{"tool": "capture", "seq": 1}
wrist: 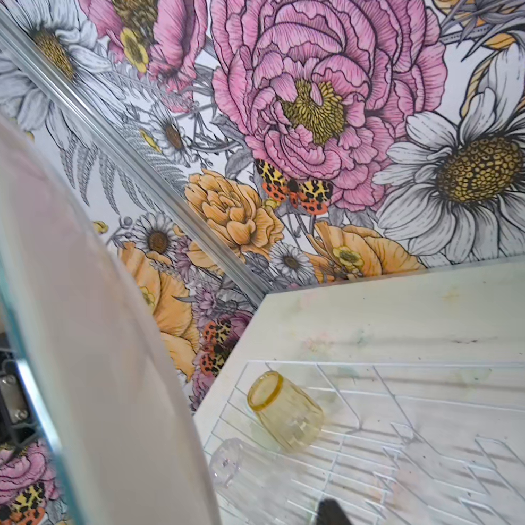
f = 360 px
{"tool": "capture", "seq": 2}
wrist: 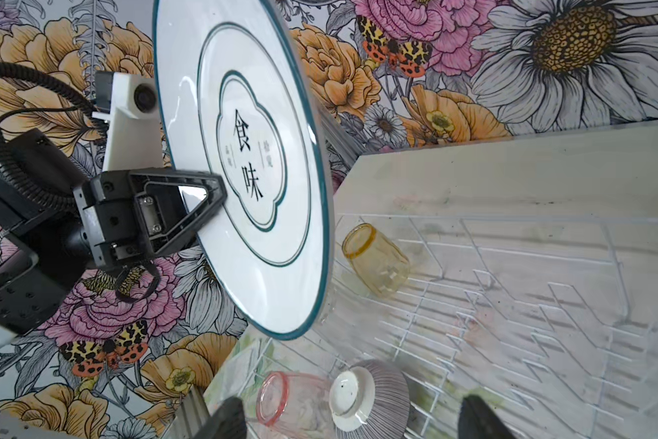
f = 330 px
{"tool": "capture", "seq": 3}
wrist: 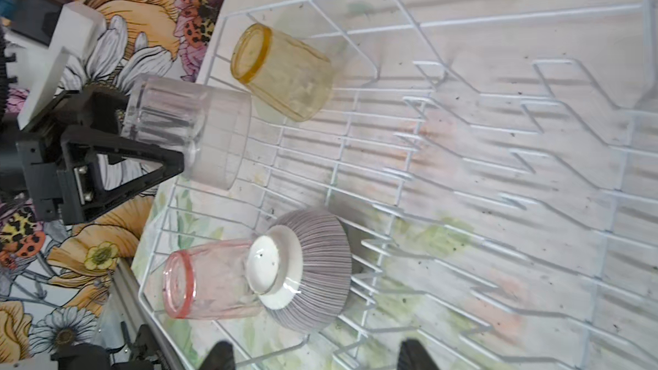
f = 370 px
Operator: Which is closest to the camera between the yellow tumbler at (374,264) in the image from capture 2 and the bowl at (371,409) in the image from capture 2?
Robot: The bowl.
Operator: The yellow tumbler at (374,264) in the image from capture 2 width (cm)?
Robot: About 7.3 cm.
